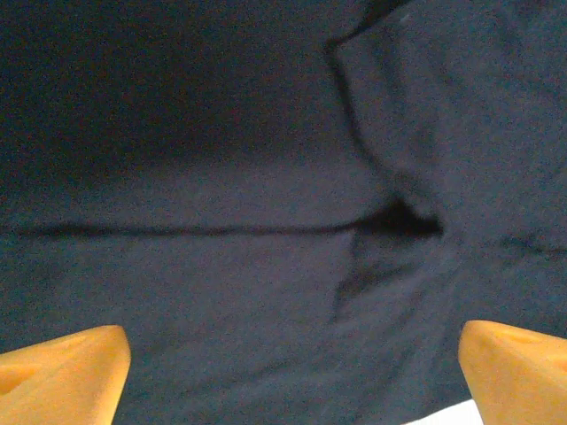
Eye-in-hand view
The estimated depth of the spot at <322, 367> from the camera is 19.6 cm.
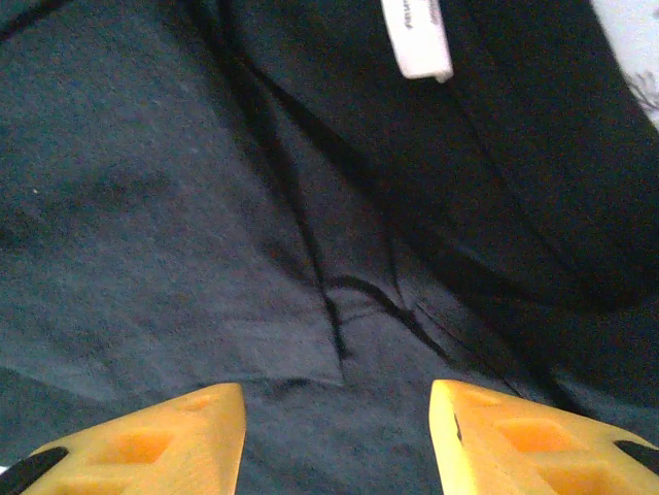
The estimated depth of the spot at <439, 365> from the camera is 11.1 cm.
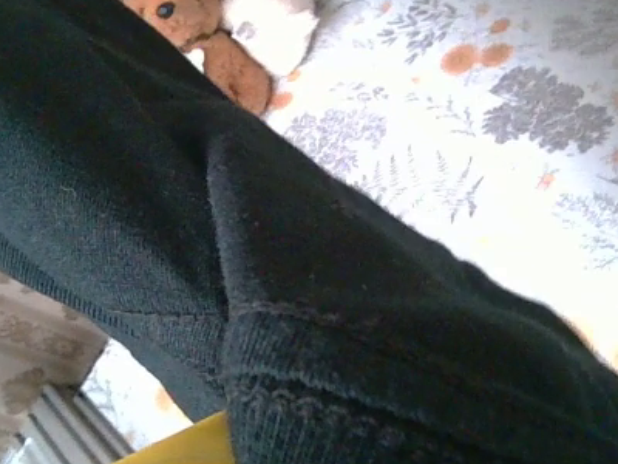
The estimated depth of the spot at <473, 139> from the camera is 60.1 cm.
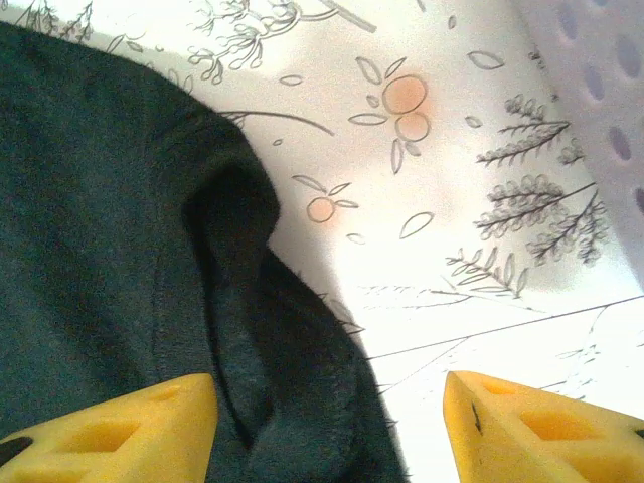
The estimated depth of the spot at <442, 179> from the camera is 11.5 cm.
